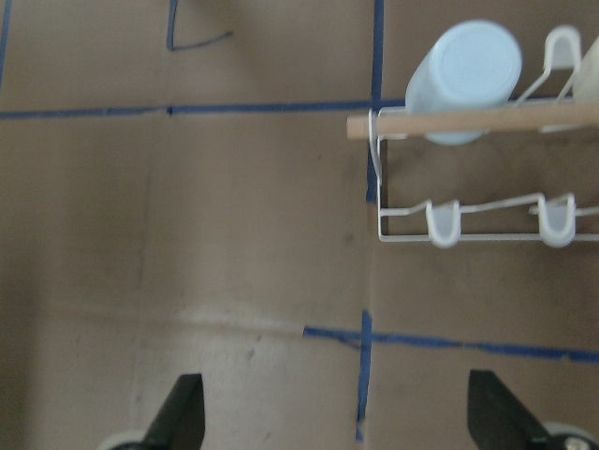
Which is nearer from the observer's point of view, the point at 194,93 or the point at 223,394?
the point at 223,394

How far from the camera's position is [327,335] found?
438 mm

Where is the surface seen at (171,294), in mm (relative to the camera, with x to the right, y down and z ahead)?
(-143, 77, 479)

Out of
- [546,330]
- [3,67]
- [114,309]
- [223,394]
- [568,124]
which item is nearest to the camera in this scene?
[568,124]

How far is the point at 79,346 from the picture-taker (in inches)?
19.66

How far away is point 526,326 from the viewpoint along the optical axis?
39.8cm

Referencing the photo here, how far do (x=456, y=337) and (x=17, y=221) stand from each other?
523 mm

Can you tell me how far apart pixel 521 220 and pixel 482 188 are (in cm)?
4.6

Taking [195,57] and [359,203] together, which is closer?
[359,203]

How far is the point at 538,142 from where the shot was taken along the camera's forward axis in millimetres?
410

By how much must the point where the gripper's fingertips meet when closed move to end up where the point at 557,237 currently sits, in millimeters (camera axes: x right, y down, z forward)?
(137, -50, 93)

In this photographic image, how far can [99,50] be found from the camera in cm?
53.2

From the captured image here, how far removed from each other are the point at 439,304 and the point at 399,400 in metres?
0.100

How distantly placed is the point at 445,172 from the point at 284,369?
0.255m

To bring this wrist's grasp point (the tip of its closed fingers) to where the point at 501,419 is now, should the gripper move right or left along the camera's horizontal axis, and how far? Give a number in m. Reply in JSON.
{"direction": "right", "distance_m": 0.045}

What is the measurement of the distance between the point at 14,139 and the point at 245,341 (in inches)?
15.43

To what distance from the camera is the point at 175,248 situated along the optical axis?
0.483 m

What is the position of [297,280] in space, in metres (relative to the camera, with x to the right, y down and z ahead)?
(-0.004, 0.058, 0.450)

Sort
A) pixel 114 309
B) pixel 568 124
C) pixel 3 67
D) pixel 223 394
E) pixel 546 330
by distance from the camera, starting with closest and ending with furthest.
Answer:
pixel 568 124 < pixel 546 330 < pixel 223 394 < pixel 114 309 < pixel 3 67

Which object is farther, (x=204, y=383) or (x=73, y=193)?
(x=73, y=193)

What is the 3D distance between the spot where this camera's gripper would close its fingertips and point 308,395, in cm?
29.9

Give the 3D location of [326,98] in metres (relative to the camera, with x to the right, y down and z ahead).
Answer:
(0.026, -0.133, 0.461)

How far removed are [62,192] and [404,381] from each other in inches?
17.44

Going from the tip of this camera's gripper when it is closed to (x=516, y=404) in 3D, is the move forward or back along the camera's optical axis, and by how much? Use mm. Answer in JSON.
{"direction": "back", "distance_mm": 39}

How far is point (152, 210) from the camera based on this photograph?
19.45 inches

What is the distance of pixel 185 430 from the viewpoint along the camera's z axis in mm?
122

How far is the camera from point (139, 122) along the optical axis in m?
0.508
